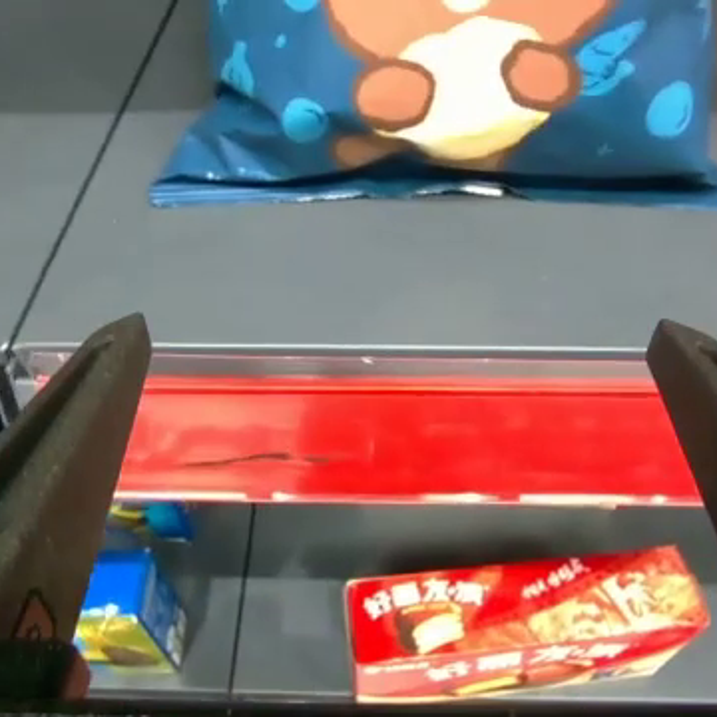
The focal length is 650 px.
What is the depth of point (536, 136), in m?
0.210
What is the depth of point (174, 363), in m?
0.193
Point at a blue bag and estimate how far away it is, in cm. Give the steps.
Location: (393, 98)
Edge pixels: (216, 101), (708, 103)
Size in the image = √((708 − 216)² + (103 − 101)²) = 492 px
True size ≈ 16.4 cm
Distance = focal length × true size / size in the image = 650 × 16.4 / 492 = 21.7 cm
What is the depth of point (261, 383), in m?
0.193
